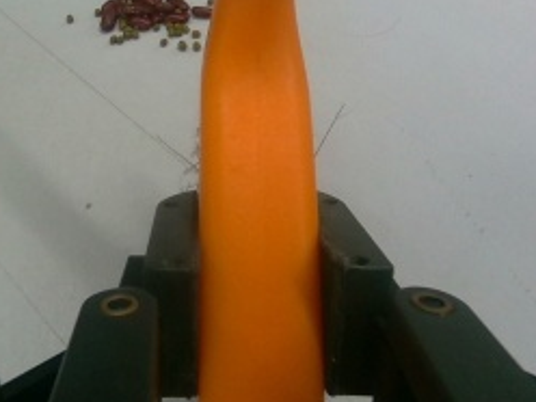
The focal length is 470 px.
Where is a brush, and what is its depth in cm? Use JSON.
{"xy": [256, 161], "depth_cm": 8.9}
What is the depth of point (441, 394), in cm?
5.4
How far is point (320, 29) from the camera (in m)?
0.284
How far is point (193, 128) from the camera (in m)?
0.239
